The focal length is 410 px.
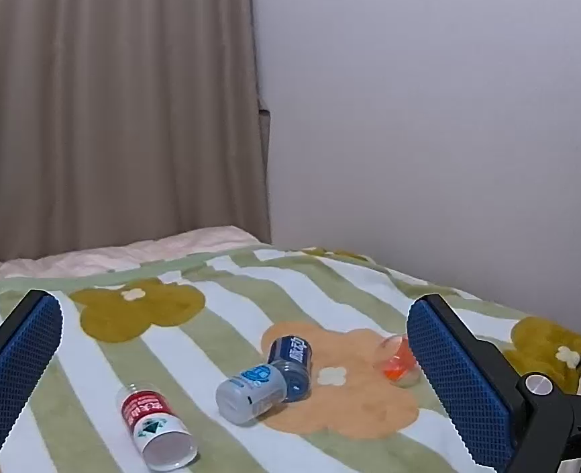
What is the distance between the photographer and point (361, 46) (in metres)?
1.02

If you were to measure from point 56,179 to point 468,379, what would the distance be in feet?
3.94

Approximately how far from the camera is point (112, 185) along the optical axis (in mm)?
1158

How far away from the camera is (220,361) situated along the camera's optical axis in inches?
24.94

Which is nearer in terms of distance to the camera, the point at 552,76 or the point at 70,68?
the point at 552,76

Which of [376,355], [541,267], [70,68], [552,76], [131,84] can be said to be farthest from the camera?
[131,84]

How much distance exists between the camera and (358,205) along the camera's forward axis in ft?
3.81

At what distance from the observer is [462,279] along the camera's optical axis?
962mm

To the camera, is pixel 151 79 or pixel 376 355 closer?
pixel 376 355

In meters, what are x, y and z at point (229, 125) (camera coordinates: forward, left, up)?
(1.359, 0.204, 0.375)

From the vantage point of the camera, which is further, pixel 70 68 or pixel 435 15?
pixel 70 68

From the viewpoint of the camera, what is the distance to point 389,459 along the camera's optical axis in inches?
17.67

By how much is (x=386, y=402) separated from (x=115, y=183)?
3.240ft

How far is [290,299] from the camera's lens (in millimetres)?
800

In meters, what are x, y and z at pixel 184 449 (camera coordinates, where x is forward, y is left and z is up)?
(0.430, 0.114, -0.255)

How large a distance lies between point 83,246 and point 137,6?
2.485 feet

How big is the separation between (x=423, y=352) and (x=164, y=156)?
1.25 m

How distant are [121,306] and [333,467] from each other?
495 mm

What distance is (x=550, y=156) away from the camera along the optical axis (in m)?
0.74

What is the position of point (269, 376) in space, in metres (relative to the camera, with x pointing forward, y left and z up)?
(0.529, 0.024, -0.187)

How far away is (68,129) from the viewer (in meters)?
1.03

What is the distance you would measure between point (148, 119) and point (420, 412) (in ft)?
3.55

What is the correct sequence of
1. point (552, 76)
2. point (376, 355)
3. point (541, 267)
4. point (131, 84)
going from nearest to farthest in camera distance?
1. point (376, 355)
2. point (552, 76)
3. point (541, 267)
4. point (131, 84)
